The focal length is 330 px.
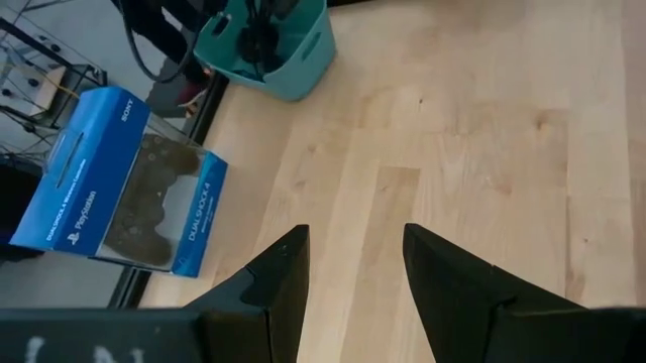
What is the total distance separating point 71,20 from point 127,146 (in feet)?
13.142

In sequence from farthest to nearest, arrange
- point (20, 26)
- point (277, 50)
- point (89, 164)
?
point (20, 26), point (277, 50), point (89, 164)

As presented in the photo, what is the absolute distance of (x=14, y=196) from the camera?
2.055 m

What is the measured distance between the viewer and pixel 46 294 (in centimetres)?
214.3

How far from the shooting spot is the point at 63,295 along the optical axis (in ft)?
6.823

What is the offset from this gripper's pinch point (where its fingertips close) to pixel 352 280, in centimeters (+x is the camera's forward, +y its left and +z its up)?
(24.2, -1.9, -8.5)

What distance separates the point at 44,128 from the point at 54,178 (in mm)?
3248

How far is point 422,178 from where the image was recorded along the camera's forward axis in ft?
1.200

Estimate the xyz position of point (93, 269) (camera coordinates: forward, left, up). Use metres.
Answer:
(2.068, 1.485, -0.545)

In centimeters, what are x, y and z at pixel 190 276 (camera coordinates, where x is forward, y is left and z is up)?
(42.4, 17.6, -12.0)

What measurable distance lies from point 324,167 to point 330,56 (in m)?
0.173

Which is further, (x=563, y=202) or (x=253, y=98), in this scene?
(x=253, y=98)

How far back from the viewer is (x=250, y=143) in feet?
1.592

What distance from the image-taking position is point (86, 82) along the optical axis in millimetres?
2750

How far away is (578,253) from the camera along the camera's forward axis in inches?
11.24

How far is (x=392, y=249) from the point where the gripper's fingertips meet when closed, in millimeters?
252

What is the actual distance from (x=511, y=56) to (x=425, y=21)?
0.129 meters

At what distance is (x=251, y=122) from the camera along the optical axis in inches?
19.72

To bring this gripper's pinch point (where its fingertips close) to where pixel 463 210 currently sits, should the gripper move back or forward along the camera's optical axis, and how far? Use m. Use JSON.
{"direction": "forward", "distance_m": 0.227}

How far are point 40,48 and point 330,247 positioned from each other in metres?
3.598

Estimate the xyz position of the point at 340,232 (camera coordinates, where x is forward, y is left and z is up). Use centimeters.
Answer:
(37.9, -1.7, -5.5)

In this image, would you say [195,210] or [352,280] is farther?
[195,210]

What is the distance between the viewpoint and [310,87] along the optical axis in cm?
46.6

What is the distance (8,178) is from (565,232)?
2818mm

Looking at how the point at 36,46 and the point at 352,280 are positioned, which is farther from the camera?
the point at 36,46

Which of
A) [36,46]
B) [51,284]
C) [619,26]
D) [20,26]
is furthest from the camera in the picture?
[20,26]

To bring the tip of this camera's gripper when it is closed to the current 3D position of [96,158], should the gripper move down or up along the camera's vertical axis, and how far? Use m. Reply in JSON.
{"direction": "up", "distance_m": 0.043}
